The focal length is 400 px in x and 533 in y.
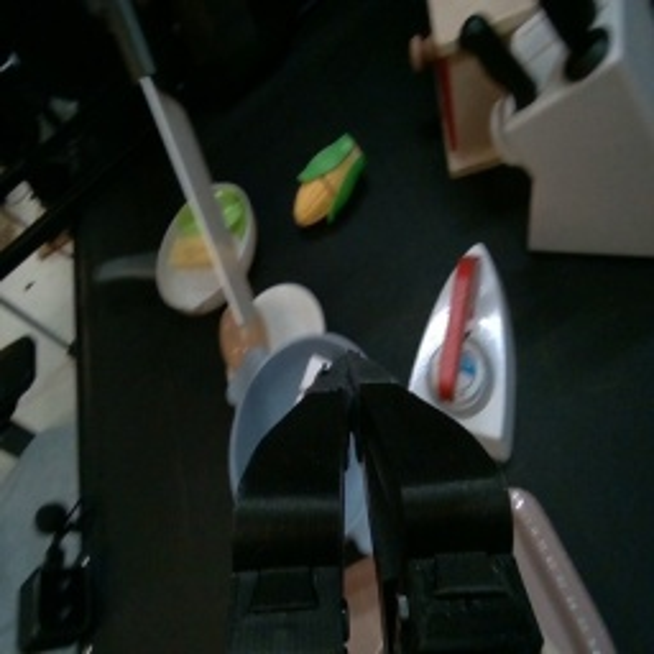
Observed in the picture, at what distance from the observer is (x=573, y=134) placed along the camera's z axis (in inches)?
9.08

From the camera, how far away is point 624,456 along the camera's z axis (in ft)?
0.806

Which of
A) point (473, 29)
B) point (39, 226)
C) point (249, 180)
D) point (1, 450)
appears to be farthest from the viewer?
point (1, 450)

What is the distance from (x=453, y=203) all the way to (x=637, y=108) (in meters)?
0.157

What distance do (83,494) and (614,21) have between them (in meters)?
0.494

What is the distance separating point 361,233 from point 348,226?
1.6 centimetres

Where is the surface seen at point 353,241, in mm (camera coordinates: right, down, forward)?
(24, -60, 382)

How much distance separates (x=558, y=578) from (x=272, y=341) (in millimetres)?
243

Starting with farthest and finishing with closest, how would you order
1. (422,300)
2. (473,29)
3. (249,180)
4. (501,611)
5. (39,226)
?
(39,226) > (249,180) > (422,300) > (473,29) > (501,611)

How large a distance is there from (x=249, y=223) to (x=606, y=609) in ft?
1.151

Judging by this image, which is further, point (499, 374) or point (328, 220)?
point (328, 220)

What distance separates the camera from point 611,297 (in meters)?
0.280

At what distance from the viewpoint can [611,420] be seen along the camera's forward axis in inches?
10.03

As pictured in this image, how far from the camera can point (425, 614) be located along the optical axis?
0.216ft

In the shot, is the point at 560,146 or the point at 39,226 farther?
the point at 39,226

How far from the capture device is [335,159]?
1.249 feet

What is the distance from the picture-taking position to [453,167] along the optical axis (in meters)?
0.360

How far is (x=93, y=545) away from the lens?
36.6 cm

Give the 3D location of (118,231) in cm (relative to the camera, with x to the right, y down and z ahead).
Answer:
(-28.4, -9.5, 54.0)

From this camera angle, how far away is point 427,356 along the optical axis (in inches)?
11.01

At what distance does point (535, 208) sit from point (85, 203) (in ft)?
1.980

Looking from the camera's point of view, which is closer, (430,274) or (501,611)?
(501,611)

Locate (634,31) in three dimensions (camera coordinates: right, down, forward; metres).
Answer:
(0.165, -0.118, 0.214)
